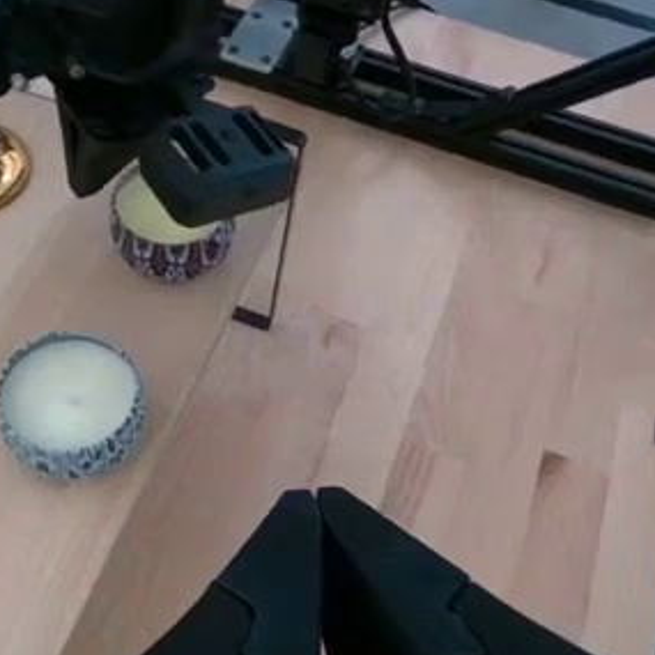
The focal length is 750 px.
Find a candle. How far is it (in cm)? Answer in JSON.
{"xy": [72, 389], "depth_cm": 31.3}
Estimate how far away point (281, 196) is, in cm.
28.3
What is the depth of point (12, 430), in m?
0.300
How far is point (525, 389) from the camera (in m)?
0.543
